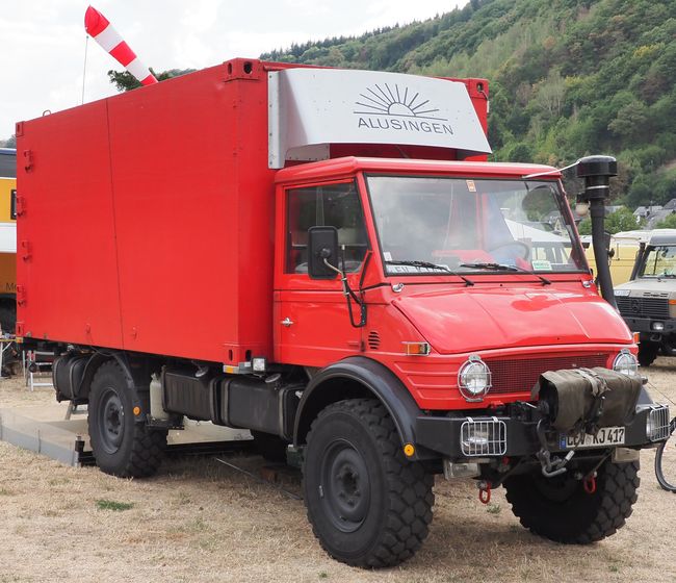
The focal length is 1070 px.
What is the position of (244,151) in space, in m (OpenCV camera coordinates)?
(-0.66, -1.00, 7.62)

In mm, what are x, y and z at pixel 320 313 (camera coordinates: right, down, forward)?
(-115, 150, 7180)

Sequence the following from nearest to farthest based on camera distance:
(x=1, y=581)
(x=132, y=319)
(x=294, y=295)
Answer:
(x=1, y=581) < (x=294, y=295) < (x=132, y=319)

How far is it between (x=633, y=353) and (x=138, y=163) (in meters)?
4.47

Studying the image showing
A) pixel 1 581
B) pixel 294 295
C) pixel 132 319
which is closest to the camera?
pixel 1 581

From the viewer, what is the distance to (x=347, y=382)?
22.6 feet

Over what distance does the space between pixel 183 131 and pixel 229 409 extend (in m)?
2.20

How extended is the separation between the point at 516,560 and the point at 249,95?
12.1ft

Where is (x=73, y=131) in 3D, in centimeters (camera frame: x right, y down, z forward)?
(-249, -150, 1005)

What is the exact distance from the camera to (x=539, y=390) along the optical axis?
619cm

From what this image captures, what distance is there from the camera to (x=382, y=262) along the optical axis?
6.70 meters

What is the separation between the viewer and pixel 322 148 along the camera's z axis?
7.75 m

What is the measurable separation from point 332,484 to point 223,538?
102 cm

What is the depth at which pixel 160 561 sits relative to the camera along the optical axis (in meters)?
6.71

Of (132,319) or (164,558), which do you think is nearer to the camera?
(164,558)

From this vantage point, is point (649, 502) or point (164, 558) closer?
point (164, 558)

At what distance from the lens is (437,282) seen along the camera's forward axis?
676 centimetres

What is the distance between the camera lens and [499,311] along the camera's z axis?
6.45 meters

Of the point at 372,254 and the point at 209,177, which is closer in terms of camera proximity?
the point at 372,254

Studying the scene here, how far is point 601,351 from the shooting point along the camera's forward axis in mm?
6559

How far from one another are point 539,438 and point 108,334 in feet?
15.6

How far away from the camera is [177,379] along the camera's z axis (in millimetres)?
8945

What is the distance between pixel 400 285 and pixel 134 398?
3624 millimetres
